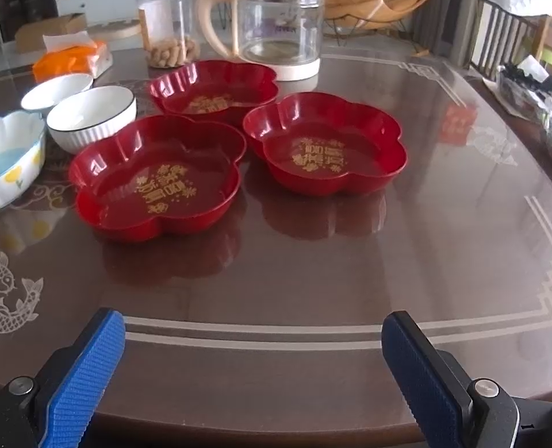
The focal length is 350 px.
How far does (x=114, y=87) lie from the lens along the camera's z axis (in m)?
0.396

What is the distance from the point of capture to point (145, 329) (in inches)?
9.58

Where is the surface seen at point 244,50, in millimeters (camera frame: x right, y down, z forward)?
(-51, -298, 558)

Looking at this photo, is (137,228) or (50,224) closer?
(137,228)

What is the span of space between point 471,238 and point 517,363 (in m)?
0.138

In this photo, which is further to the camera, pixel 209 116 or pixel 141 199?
pixel 209 116

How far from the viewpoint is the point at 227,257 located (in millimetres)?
296

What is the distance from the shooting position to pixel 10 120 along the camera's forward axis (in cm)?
37.5

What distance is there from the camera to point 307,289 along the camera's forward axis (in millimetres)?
277

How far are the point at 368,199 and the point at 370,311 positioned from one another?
0.130m

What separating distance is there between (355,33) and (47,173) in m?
2.150

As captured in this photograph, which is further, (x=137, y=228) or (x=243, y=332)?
(x=137, y=228)

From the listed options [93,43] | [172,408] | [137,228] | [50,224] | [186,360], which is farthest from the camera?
[93,43]

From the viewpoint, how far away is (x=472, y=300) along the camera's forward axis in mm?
272

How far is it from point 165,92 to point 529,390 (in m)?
0.538

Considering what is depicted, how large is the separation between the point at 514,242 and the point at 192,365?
1.103 feet

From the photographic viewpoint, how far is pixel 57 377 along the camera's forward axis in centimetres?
6.8

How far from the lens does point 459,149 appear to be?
436 millimetres

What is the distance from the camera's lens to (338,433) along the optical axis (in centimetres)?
20.0

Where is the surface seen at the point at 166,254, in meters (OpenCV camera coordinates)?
(-0.093, 0.026, 0.293)

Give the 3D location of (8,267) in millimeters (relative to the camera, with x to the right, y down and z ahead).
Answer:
(-255, 44, 268)

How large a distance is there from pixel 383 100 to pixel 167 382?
1.618 feet

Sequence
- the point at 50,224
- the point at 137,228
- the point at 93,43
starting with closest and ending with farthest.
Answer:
the point at 137,228 → the point at 50,224 → the point at 93,43
